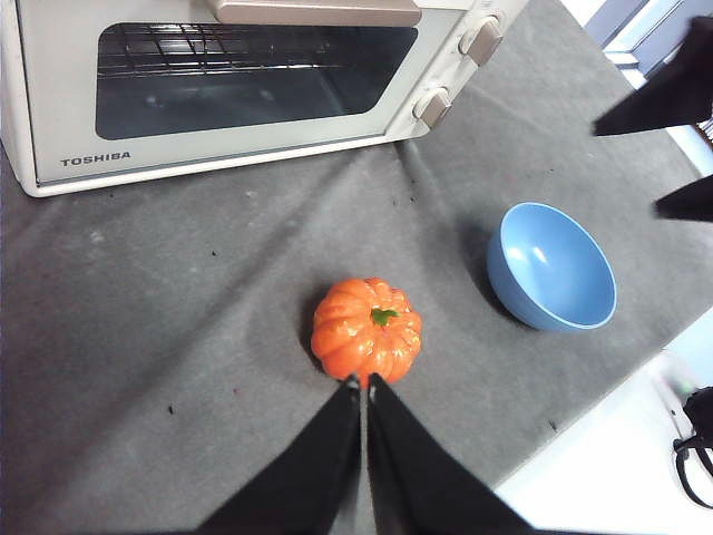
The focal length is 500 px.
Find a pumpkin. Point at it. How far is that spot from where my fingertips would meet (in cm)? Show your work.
Where the fingertips would meet: pixel (364, 370), depth ≈ 13.3 cm
Pumpkin: pixel (367, 330), depth ≈ 35.2 cm
Ahead = object depth − fingertip depth = 35.2 − 13.3 = 21.9 cm
Right of the fingertips ≈ 0.2 cm
Down from the fingertips ≈ 1.6 cm
Straight-line distance = √(ahead² + right² + down²) = √(21.9² + 0.2² + 1.6²) = 22.0 cm
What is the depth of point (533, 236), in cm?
53.0
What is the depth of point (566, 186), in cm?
64.7
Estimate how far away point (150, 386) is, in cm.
32.0
